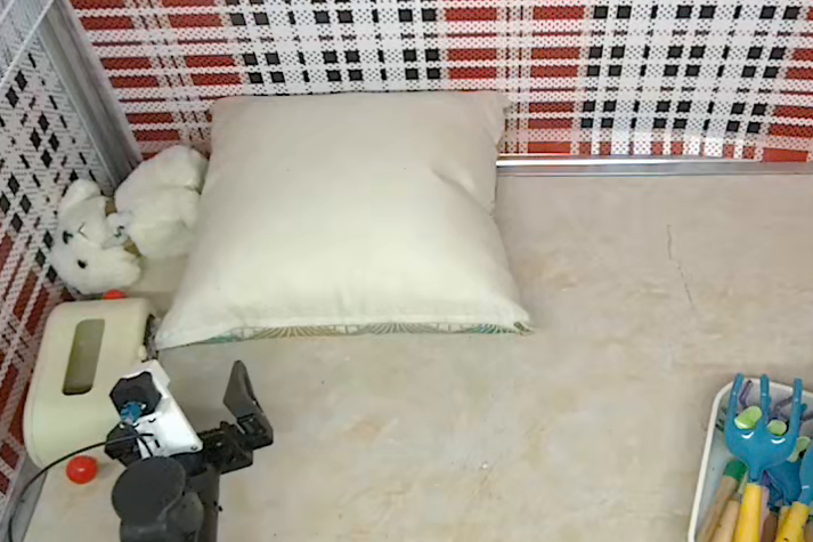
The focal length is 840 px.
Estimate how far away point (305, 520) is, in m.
0.905
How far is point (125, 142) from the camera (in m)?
1.238
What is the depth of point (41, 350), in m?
0.922
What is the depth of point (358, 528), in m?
0.901
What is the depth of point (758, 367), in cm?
101.9
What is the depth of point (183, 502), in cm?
65.9
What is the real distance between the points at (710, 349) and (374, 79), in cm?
59.0
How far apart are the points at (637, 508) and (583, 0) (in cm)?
62.8
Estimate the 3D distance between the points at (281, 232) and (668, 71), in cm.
58.0
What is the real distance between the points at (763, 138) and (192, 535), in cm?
96.2
